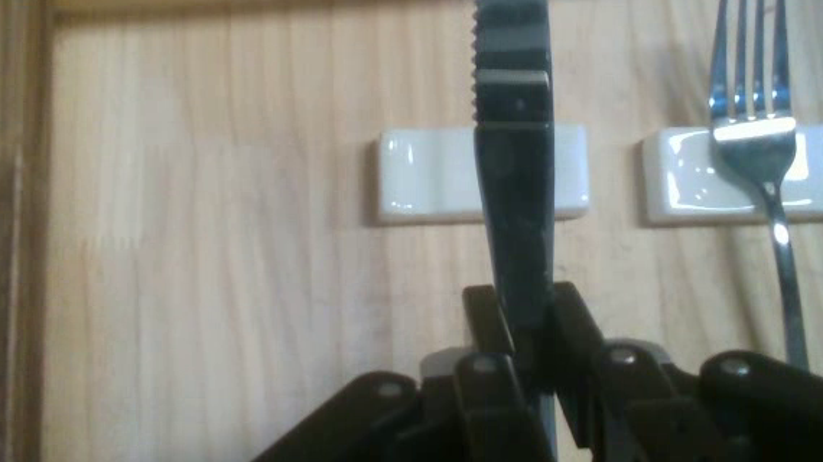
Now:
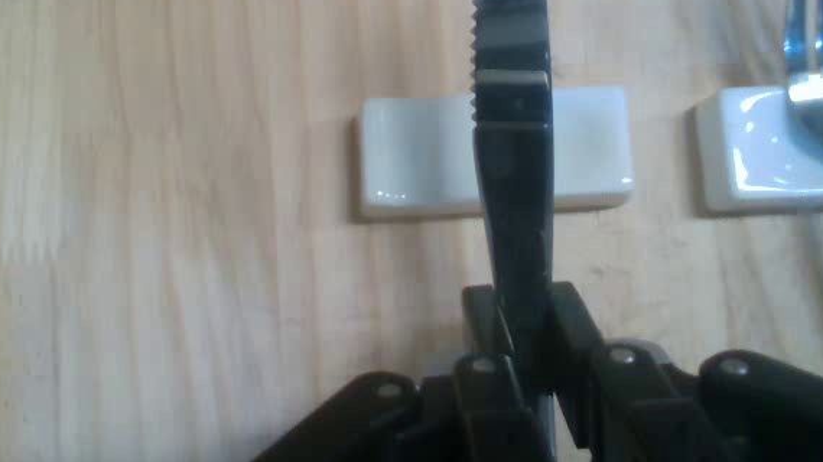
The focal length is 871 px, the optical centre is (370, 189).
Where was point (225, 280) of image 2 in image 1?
[270, 269]
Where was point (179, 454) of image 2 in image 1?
[233, 402]
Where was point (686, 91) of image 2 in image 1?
[636, 127]
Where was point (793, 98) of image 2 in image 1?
[716, 138]
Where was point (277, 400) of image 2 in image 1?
[310, 363]
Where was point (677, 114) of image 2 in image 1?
[628, 146]
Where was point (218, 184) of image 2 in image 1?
[265, 192]
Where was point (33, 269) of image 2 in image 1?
[120, 256]
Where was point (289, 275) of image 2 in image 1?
[320, 265]
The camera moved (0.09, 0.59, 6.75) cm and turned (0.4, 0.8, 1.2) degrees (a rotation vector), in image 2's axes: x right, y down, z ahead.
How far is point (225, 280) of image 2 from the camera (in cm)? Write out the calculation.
Match in image 1: (270, 269)
Lens distortion: small
Corrected for the turn = (270, 269) rotated by (-0.4, -0.8, -1.2) degrees = (259, 277)
Shift in x = 259 - 225 = 34 px
Pixels from centre = 259 - 370 = -111 px
Depth = (focal length * move right - pixels from centre * move ahead) / shift = (871 * 0.09 - (-111) * 6.75) / 34 = (78.39 - (-749.25)) / 34 = 827.64 / 34 = 24.3 cm
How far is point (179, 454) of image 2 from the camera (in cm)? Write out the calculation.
Match in image 1: (233, 402)
Lens distortion: small
Corrected for the turn = (233, 402) rotated by (-0.4, -0.8, -1.2) degrees = (225, 412)
Shift in x = 225 - 179 = 46 px
Pixels from centre = 225 - 370 = -145 px
Depth = (focal length * move right - pixels from centre * move ahead) / shift = (871 * 0.09 - (-145) * 6.75) / 46 = (78.39 - (-978.75)) / 46 = 1057.14 / 46 = 23.0 cm
